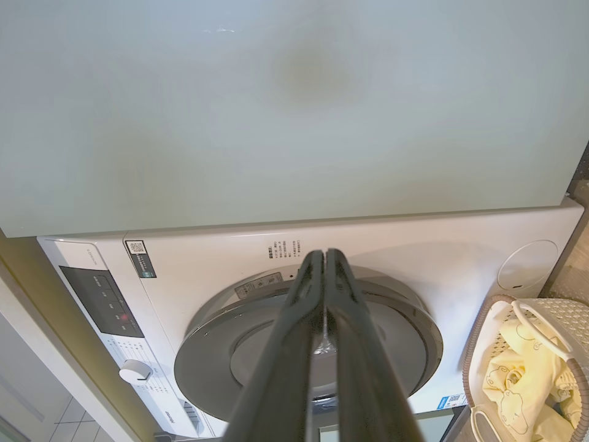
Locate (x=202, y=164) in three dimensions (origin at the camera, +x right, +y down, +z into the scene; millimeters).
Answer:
(-111, -69, 383)

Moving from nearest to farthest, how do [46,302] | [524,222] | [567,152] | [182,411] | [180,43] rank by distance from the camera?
1. [180,43]
2. [567,152]
3. [524,222]
4. [46,302]
5. [182,411]

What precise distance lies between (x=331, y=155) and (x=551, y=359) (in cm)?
46.9

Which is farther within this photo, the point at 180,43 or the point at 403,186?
the point at 403,186

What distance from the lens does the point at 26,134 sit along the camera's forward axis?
35.9cm

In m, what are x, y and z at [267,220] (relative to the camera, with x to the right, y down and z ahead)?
(-0.038, -0.001, 0.425)

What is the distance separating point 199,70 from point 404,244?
1.151 ft

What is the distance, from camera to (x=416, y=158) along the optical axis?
0.389 metres

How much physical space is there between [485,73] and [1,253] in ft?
2.220

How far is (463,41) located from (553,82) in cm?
13.9

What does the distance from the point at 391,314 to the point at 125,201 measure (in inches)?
16.12

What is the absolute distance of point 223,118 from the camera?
14.15 inches

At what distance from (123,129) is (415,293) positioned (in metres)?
0.488

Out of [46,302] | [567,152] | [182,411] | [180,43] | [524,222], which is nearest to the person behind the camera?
[180,43]

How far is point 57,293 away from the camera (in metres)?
0.509

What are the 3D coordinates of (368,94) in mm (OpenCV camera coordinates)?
(84, -146, 350)

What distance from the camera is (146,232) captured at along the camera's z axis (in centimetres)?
43.3

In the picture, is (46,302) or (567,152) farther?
(46,302)

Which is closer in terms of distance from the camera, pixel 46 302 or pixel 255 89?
pixel 255 89

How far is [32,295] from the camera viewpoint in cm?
47.8

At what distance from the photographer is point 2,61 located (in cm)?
32.3

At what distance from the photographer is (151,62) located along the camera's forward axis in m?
0.331

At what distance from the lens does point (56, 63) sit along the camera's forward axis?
32.7cm
